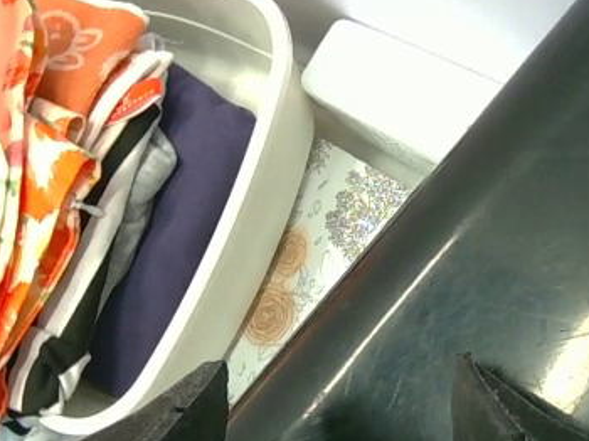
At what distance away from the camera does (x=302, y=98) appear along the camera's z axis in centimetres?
38.5

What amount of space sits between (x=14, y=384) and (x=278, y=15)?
242 mm

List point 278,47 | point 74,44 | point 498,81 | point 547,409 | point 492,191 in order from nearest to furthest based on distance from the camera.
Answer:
1. point 547,409
2. point 492,191
3. point 498,81
4. point 278,47
5. point 74,44

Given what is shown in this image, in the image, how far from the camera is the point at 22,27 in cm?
37.4

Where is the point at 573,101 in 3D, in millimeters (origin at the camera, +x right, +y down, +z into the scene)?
(67, -28, 157)

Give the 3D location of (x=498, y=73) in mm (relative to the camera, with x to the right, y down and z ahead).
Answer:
(95, -68, 308)

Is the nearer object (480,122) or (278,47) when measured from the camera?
(480,122)

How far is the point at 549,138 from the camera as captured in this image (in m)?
0.157

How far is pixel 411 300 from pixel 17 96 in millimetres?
282

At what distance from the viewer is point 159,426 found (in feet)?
0.333

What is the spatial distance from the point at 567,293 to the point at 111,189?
0.288 metres

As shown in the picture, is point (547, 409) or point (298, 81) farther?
point (298, 81)

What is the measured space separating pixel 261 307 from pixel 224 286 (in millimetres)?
60

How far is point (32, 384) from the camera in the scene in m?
0.349

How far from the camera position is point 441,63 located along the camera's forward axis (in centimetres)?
33.6

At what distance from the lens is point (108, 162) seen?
0.384 m

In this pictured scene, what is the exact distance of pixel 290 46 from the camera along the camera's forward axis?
363mm

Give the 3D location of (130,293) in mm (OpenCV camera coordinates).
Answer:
(-96, 44, 395)

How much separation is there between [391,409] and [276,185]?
0.238m

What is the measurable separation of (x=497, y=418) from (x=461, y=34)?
0.231 metres

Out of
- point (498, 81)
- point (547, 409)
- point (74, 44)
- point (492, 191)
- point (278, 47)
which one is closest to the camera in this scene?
point (547, 409)

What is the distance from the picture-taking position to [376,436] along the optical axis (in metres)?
0.152

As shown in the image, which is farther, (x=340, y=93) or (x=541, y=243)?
(x=340, y=93)
